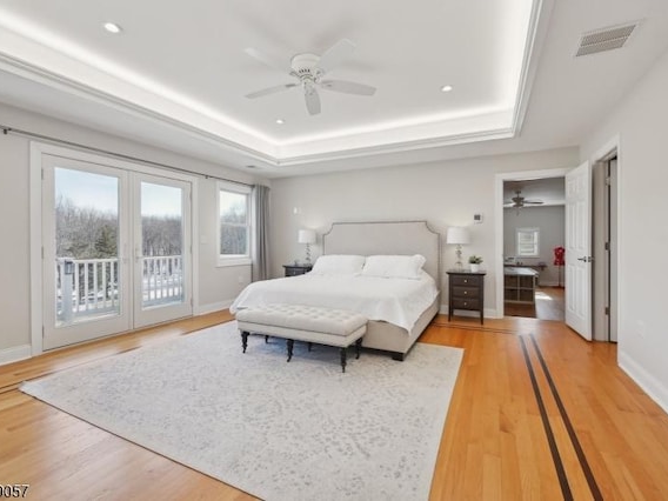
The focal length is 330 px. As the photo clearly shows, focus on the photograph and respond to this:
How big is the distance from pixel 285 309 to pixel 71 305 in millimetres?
2673

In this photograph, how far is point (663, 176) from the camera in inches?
94.5

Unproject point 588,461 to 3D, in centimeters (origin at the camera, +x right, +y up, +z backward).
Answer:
(141, -117, -178)

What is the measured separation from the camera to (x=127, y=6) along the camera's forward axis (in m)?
2.44

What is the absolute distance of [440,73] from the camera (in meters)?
3.32

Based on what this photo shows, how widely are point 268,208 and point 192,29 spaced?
4.35 metres

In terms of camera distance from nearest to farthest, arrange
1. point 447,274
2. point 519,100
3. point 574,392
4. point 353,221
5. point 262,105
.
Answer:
1. point 574,392
2. point 519,100
3. point 262,105
4. point 447,274
5. point 353,221

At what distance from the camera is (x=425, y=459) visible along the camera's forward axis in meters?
1.82

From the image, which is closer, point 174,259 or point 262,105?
point 262,105

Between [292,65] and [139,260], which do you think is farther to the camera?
[139,260]

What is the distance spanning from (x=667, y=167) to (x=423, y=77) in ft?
7.23

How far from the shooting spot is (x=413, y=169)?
570 cm

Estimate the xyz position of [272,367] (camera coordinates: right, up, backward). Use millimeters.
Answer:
(-595, -1134, -3197)

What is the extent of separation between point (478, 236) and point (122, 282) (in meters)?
5.27

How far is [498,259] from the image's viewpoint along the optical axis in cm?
509

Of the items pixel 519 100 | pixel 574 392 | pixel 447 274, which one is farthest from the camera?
pixel 447 274

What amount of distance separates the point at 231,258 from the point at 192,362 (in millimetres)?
3179

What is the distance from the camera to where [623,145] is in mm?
3081

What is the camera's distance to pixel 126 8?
96.9 inches

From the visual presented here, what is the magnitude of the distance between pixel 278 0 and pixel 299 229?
470 cm

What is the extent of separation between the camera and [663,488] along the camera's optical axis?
158 centimetres

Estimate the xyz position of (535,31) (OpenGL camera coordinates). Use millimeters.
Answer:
(1336, 1451, -2133)

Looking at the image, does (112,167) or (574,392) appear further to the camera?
(112,167)
